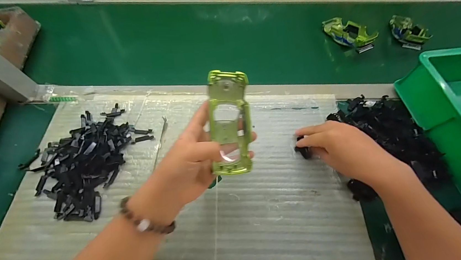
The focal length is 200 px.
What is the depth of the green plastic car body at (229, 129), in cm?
27.2
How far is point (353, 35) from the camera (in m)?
0.472
